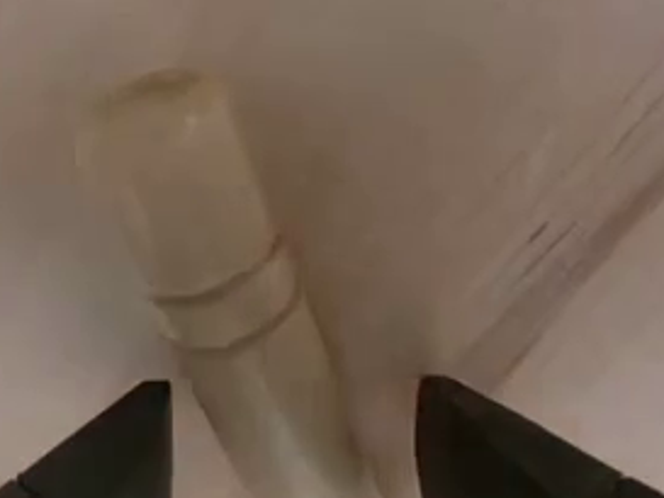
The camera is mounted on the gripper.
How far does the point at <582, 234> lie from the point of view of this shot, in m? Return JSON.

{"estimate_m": 0.104}

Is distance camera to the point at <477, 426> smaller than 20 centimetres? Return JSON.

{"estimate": true}

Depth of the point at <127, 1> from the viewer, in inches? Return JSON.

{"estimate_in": 3.4}

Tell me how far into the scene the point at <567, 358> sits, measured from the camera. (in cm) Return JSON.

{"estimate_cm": 11.2}

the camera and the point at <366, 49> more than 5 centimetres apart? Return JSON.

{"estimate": true}

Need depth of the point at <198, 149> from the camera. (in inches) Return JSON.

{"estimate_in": 3.4}

